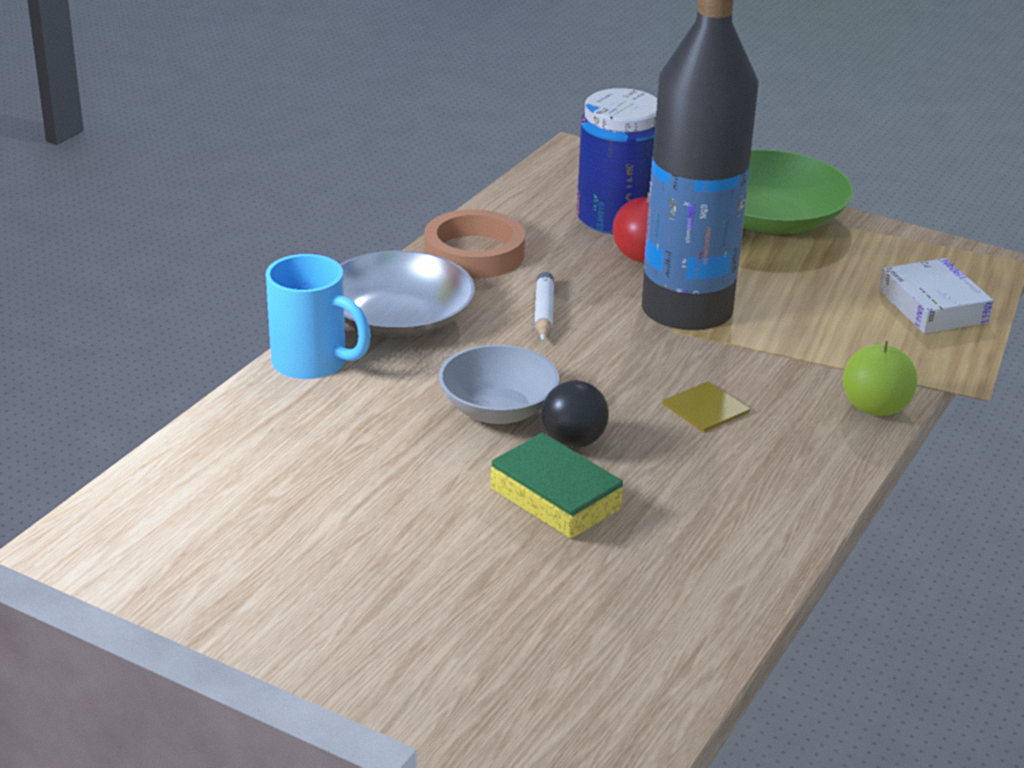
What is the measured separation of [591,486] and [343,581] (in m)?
0.210

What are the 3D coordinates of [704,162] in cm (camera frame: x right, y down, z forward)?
(16.9, -19.5, 152.4)

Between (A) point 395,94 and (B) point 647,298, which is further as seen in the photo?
(A) point 395,94

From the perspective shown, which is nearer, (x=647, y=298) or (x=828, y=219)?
(x=647, y=298)

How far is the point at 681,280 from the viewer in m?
1.592

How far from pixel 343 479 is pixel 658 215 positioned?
1.287 feet

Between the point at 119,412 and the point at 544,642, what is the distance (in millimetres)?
1658

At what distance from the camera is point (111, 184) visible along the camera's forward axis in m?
3.440

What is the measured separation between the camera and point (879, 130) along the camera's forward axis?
375.0 centimetres

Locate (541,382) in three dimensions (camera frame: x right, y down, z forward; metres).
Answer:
(0.026, -0.001, 1.509)

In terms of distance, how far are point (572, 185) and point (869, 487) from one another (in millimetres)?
585

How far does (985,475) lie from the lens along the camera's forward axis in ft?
8.812

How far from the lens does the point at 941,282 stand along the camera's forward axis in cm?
165.5

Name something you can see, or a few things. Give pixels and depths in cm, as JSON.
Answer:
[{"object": "jar", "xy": [614, 154], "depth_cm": 172.2}, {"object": "ball", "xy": [575, 414], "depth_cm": 142.0}]

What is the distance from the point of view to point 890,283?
5.470 ft

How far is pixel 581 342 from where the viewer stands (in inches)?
62.92

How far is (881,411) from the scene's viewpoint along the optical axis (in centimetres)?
148.7

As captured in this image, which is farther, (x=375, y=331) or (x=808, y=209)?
(x=808, y=209)
